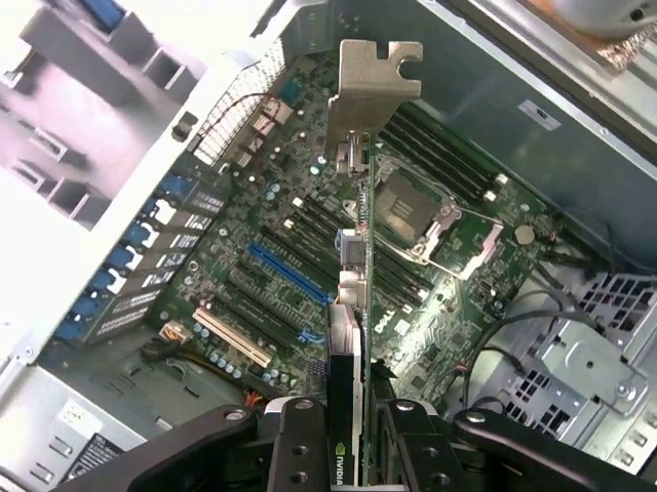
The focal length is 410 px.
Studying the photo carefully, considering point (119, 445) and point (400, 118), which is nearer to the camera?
point (119, 445)

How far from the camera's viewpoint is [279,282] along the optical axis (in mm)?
397

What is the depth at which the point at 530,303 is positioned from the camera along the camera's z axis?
1.344 ft

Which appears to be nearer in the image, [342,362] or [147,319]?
[342,362]

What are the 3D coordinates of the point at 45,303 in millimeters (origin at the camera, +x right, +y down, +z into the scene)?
(-172, 32, 243)

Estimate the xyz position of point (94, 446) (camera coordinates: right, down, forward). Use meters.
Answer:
(-0.145, 0.122, 0.249)

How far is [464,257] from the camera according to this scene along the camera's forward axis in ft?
1.31

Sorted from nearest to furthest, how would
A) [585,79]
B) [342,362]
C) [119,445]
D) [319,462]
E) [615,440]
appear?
[319,462] → [342,362] → [119,445] → [615,440] → [585,79]

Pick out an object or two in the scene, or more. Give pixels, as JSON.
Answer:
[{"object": "gpu", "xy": [356, 277]}]

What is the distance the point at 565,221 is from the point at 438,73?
0.21m

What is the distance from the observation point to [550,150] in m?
0.31

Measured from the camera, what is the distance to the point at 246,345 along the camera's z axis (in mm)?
382

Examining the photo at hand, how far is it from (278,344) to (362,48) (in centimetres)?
31.8

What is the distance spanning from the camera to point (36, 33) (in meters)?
0.27

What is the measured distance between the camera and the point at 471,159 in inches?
15.60

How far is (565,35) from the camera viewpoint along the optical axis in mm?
424

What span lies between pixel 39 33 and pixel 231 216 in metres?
0.20

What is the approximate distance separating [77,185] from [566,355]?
1.503 ft
